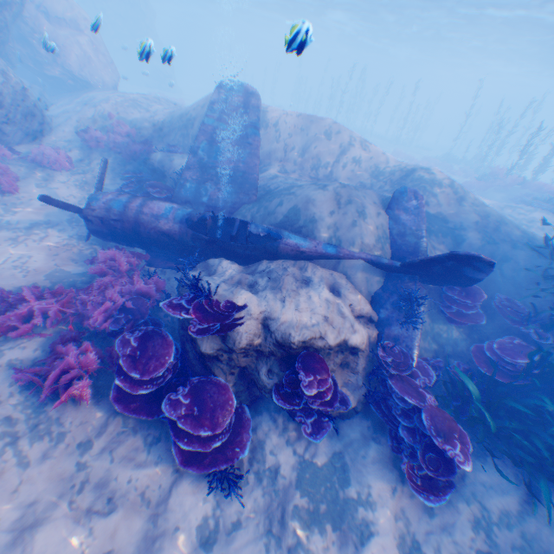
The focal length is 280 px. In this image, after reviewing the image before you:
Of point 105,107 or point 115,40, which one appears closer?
point 105,107

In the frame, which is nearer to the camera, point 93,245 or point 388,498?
point 388,498

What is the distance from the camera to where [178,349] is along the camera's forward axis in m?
5.79

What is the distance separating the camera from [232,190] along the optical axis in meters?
9.20

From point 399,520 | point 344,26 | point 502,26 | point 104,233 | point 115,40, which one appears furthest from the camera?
point 344,26

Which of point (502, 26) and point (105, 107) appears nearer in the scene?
point (105, 107)

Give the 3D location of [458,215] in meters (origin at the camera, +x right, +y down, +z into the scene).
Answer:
(6.10, -2.05, 9.31)

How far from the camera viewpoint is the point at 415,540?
15.7ft

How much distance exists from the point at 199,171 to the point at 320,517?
31.4 feet

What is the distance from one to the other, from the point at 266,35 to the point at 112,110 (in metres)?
74.1

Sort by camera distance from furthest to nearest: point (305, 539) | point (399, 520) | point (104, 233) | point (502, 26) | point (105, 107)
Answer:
1. point (502, 26)
2. point (105, 107)
3. point (104, 233)
4. point (399, 520)
5. point (305, 539)

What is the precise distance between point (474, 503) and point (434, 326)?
12.1 ft

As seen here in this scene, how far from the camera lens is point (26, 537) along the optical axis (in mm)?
3703

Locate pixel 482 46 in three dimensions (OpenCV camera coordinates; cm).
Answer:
(2623, -2943, 3534)

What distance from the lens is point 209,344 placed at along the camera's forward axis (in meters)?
5.11

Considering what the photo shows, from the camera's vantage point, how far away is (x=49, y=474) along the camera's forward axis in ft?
13.8

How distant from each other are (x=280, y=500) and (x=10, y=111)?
16.0 m

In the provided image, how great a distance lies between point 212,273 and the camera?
6.68m

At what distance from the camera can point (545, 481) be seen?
494cm

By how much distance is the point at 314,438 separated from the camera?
4.99m

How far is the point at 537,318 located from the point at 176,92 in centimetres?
4860

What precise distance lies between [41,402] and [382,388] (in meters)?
6.45

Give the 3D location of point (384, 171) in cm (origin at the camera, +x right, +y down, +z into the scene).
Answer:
(423, -413, 1088)
